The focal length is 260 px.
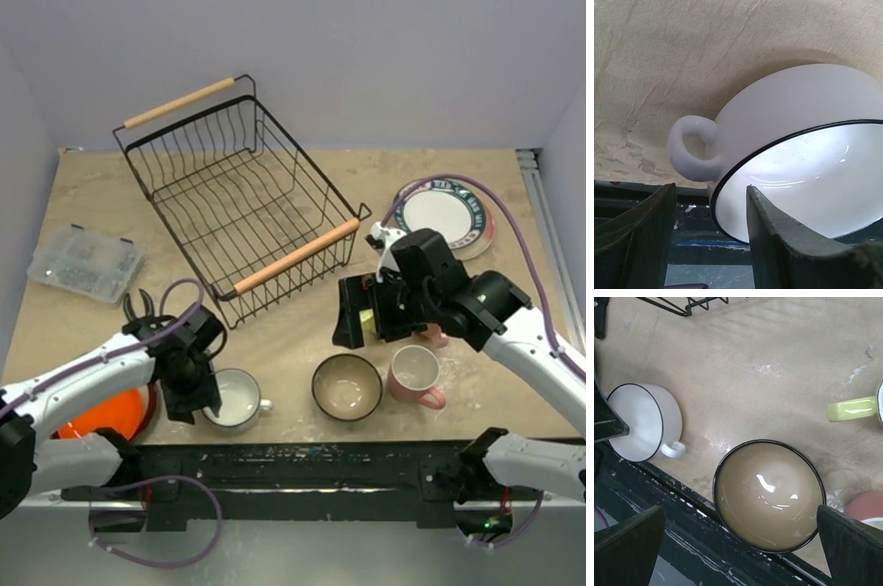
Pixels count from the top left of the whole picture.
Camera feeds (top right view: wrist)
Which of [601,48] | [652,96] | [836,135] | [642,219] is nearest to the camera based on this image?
[642,219]

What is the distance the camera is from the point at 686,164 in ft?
0.350

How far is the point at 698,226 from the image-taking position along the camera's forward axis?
9.15 inches

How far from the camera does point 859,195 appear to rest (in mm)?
163

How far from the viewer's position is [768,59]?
129 mm

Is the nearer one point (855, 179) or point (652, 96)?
point (652, 96)

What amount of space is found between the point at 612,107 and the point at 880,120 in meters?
0.125

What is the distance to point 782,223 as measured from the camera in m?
0.090

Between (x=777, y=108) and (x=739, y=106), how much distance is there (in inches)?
0.83

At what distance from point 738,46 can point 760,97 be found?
28mm

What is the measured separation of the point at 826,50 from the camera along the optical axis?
131mm

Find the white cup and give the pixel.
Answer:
[826,151]

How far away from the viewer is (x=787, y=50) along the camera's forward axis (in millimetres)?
127

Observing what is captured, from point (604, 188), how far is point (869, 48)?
187mm

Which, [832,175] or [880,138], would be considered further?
[832,175]

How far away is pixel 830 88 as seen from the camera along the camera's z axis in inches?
4.24

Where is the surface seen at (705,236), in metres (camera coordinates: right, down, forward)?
(-0.032, 0.087, 0.244)

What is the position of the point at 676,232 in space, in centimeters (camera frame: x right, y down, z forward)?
(-5.6, 8.0, 23.3)
